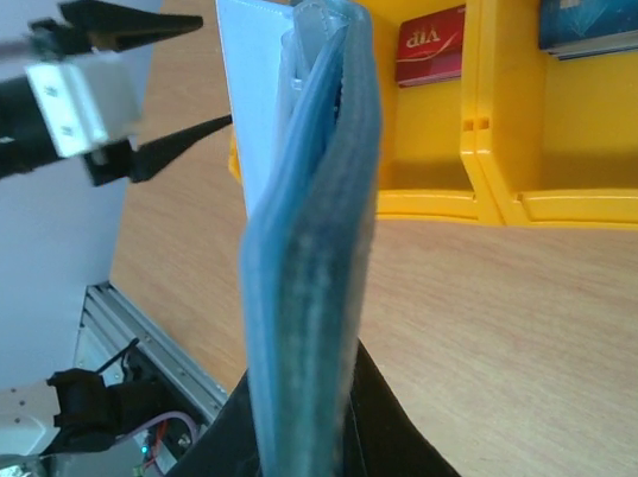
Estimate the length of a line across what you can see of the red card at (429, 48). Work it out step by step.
True size ≈ 5.5 cm
Edge pixels: (427, 82), (432, 14)
Size in the image = √((432 − 427)² + (82 − 14)²) = 68 px
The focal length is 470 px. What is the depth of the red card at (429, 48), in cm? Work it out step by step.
Depth = focal length × true size / size in the image = 470 × 5.5 / 68 = 38.0 cm
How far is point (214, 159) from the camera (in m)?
0.596
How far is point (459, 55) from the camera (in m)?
0.347
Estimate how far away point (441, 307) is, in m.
0.354
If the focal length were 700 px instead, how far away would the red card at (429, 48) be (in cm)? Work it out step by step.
Depth = focal length × true size / size in the image = 700 × 5.5 / 68 = 56.6 cm
